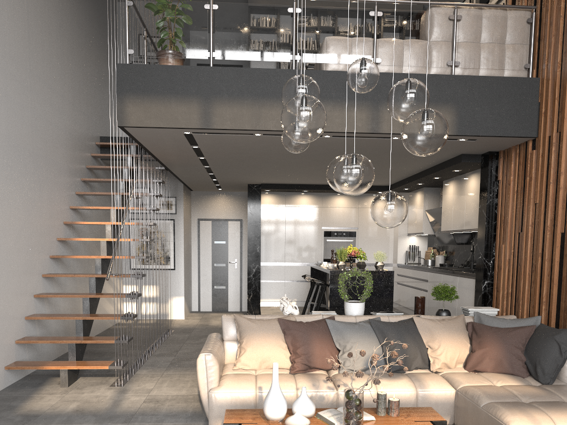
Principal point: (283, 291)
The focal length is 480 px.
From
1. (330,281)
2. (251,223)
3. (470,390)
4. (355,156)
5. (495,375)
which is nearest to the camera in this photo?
(355,156)

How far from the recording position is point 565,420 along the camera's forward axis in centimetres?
318

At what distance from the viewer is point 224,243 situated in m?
10.7

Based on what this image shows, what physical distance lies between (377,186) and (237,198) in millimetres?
3124

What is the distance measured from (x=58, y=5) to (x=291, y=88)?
5.35m

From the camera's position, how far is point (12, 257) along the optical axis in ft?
16.7

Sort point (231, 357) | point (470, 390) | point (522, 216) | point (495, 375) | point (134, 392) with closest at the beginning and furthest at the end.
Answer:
point (470, 390) → point (495, 375) → point (231, 357) → point (134, 392) → point (522, 216)

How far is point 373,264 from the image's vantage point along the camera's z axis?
32.5 feet

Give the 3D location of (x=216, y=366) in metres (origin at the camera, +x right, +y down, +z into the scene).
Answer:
(-0.54, 0.60, 3.88)

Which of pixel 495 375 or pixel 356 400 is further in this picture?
pixel 495 375

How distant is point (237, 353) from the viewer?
4.37m

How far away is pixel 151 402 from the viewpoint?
15.0 ft

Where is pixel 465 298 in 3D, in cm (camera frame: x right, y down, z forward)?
(245, 10, 654)

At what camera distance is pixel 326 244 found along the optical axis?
979cm

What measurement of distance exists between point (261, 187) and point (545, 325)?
5942 mm

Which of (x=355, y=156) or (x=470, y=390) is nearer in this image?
(x=355, y=156)

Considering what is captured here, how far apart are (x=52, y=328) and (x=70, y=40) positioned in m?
3.97

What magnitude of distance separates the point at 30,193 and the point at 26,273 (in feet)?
3.01

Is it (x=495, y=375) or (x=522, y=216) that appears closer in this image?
(x=495, y=375)

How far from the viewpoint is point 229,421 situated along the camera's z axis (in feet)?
10.2

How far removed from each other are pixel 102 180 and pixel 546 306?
605 cm

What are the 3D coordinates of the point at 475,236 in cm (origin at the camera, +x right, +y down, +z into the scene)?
(300, -85, 755)

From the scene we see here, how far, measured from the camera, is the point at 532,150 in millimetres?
5151
